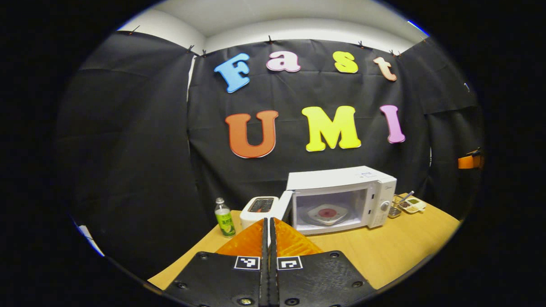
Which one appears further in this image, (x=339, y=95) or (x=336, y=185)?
(x=339, y=95)

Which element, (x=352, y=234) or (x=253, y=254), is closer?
(x=253, y=254)

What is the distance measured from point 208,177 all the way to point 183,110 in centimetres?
49.5

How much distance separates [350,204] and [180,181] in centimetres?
87.7

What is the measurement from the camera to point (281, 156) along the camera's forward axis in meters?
0.78

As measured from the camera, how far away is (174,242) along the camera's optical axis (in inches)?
21.34

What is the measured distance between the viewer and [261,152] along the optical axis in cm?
78.6

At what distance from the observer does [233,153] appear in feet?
2.62

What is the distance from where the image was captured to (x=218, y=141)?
798 mm

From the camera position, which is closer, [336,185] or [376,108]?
[336,185]

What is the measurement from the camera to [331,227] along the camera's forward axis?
43.9 cm

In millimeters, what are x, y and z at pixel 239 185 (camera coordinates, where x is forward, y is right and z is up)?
(788, -192, -209)

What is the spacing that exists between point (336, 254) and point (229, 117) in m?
0.85

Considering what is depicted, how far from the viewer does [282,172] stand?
2.558 feet

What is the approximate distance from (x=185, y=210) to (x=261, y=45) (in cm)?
137.4

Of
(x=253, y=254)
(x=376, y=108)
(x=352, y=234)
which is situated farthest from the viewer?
(x=376, y=108)

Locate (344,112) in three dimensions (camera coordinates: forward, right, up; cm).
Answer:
(75.1, 42.4, 27.9)

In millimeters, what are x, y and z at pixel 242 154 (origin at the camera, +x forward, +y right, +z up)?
(793, -168, -7)

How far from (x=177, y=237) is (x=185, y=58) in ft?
4.44

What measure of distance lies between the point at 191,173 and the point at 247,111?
1.752ft

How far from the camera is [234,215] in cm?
67.4

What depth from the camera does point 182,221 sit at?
64.0 centimetres

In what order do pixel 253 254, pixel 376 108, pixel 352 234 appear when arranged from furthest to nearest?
1. pixel 376 108
2. pixel 352 234
3. pixel 253 254
